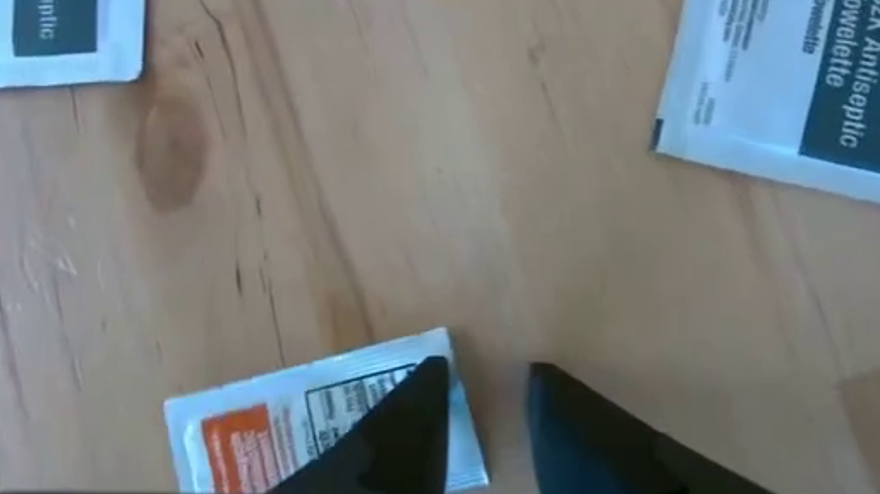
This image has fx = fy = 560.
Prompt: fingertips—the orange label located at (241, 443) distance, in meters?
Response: 0.056 m from the fingertips.

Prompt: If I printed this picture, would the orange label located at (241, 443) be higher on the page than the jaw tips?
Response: No.

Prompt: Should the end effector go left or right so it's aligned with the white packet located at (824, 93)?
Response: Right.

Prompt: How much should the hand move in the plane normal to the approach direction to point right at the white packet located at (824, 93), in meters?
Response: Shift 0.062 m to the right and 0.055 m up.

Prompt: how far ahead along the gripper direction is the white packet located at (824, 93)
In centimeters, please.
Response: 1.6 cm along the approach axis.

